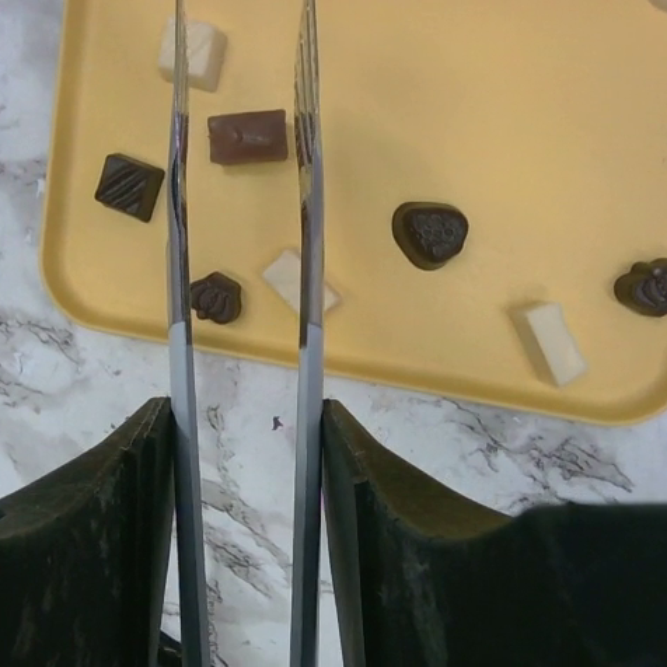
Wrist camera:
the yellow tray at (555,119) left/right from fingers - 13 cm right.
the yellow tray at (555,119) approach depth from fingertips - 15 cm.
